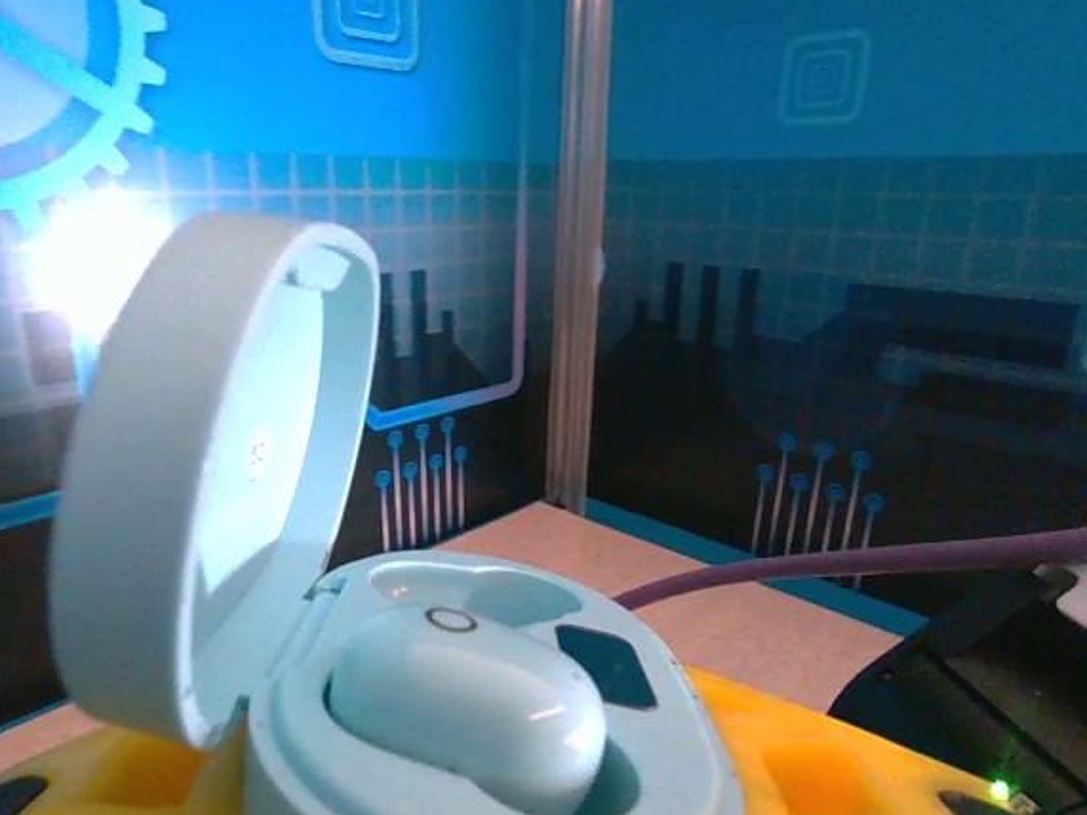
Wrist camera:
**Compared with the earbud at (x=446, y=688), which side is the charging case at (x=214, y=326) on in the image, left or right?**
left

**To bring the lid at (x=208, y=463) over to the earbud at (x=446, y=688), does the robot need to move it down or up in the image?**
down

**Looking at the picture, would you say the earbud at (x=446, y=688) is left or right of the lid at (x=208, y=463)?**
right

**To bring the charging case at (x=214, y=326) over to the earbud at (x=446, y=688), does the robot need to move it down or up in the image?**
down

